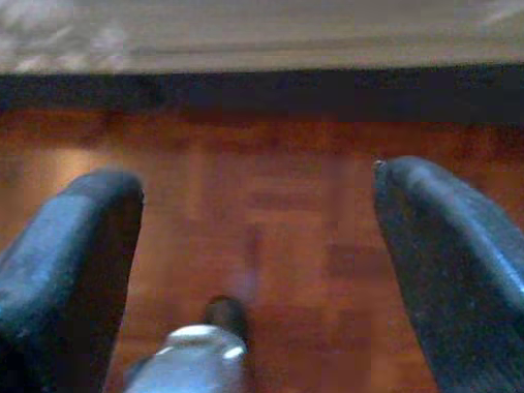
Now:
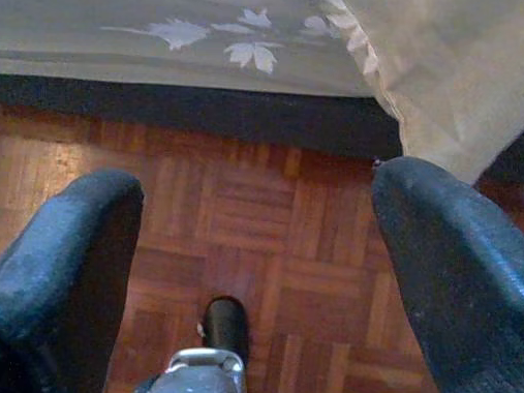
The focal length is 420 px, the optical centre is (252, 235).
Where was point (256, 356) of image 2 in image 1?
hidden
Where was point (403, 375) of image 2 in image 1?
out of view
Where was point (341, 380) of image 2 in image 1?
out of view
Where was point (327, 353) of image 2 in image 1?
out of view
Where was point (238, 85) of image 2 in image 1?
out of view
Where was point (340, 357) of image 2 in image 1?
out of view
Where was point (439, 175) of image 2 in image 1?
on the gripper
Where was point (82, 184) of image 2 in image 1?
on the gripper
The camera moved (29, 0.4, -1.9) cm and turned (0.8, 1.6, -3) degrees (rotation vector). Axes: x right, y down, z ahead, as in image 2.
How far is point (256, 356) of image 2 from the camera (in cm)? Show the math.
Match in image 1: hidden, so can't triangulate
Depth ≈ 69.2 cm
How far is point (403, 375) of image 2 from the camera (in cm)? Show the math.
Match in image 1: out of view, so can't triangulate
Depth ≈ 67.4 cm
